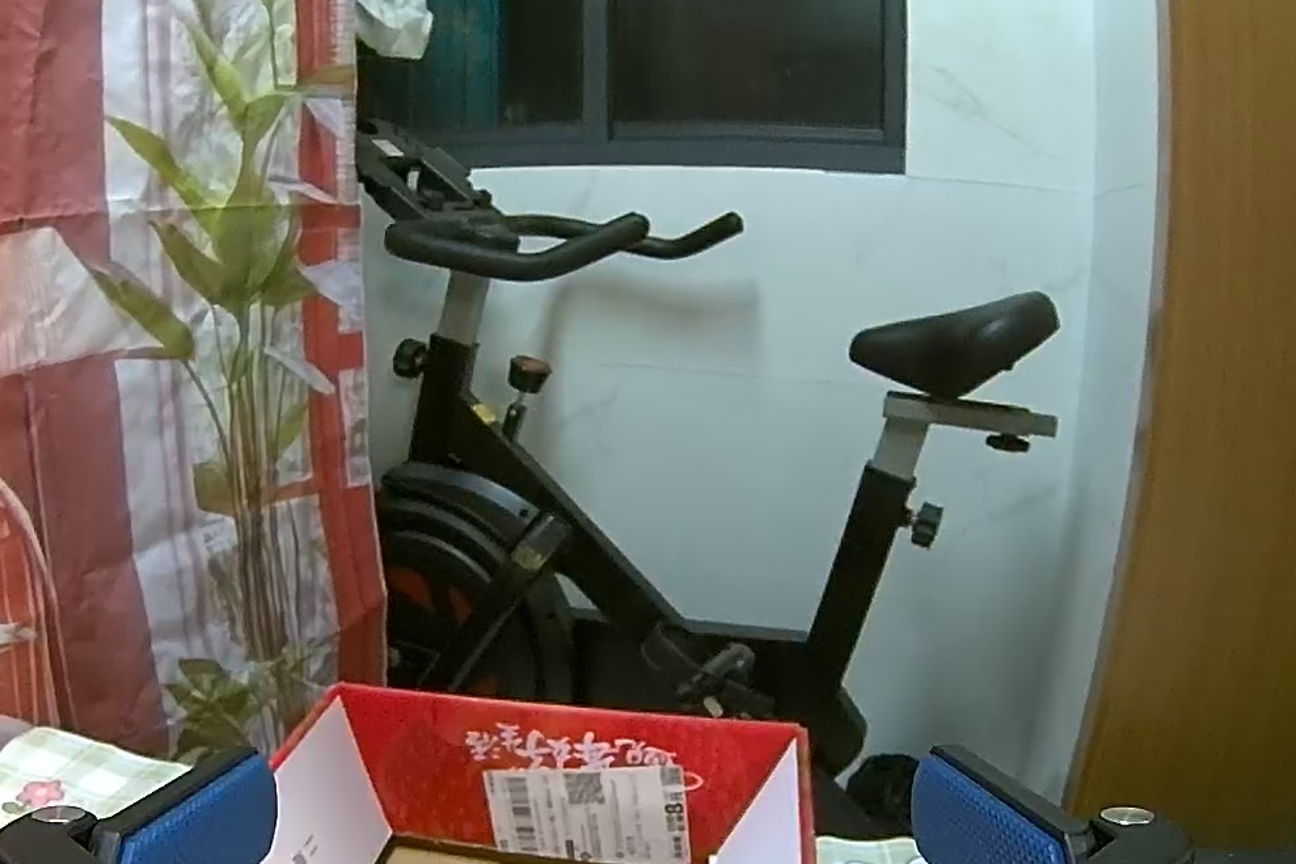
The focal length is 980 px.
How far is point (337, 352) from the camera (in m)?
1.15
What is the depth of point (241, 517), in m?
1.04
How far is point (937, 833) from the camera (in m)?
0.11
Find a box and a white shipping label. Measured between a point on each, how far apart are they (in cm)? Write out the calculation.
Box: pixel (469, 858), depth ≈ 64.8 cm
White shipping label: pixel (543, 810), depth ≈ 63.2 cm
Difference in the image plane ≈ 6.7 cm
Depth difference = 64.8 - 63.2 = 1.6 cm
Straight-line distance = √(difference in the image plane² + depth difference²) = √(6.7² + 1.6²) = 6.9 cm
